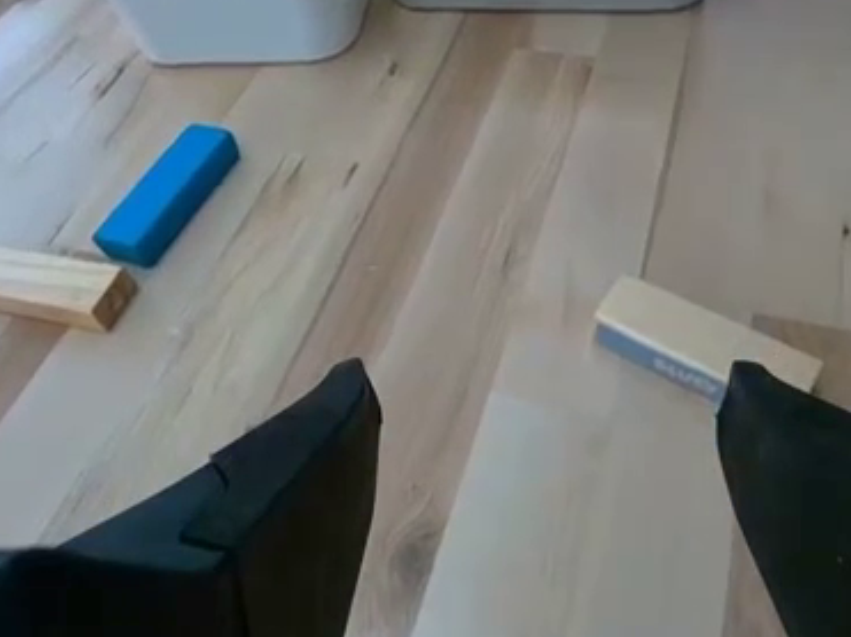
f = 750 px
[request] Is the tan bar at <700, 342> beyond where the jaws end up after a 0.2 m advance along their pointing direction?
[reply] No
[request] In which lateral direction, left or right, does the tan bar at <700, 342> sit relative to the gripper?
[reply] Looks like right.
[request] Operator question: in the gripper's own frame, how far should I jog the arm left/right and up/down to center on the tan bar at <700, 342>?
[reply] You'd move 0.066 m to the right and 0.054 m down.
